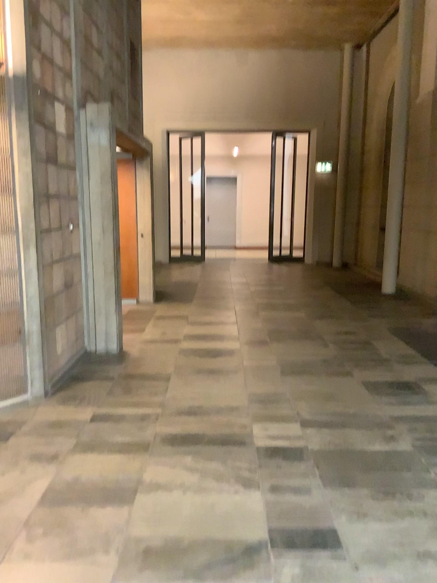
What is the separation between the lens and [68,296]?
404 cm

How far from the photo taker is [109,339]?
14.9 feet

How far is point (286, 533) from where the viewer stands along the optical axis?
6.76 feet

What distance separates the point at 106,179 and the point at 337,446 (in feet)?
10.0

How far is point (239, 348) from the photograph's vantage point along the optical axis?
4.72 m

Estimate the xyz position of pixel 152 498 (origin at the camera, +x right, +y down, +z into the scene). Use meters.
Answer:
(-0.31, 1.01, 2.30)

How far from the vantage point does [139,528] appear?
208cm

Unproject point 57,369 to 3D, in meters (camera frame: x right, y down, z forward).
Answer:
(-1.25, 0.65, 3.77)

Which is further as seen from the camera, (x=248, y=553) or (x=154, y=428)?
(x=154, y=428)

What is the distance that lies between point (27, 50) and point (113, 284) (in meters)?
2.08

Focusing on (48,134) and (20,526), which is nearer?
(20,526)

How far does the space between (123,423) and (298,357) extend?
1.93 meters

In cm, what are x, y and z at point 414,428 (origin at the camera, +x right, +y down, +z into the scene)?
(124, 90, 305)

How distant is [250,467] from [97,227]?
107 inches

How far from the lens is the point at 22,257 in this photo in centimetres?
326

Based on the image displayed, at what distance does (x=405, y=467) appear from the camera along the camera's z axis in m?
2.59

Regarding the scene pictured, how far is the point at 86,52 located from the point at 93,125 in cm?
70

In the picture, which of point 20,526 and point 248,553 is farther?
point 20,526

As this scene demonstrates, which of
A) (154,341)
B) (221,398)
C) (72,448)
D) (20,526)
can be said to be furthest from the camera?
(154,341)

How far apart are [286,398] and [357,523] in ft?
4.62

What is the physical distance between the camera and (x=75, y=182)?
4211 millimetres

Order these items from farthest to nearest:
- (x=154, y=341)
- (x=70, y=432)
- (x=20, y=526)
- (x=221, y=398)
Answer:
1. (x=154, y=341)
2. (x=221, y=398)
3. (x=70, y=432)
4. (x=20, y=526)

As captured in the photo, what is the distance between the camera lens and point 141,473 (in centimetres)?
251
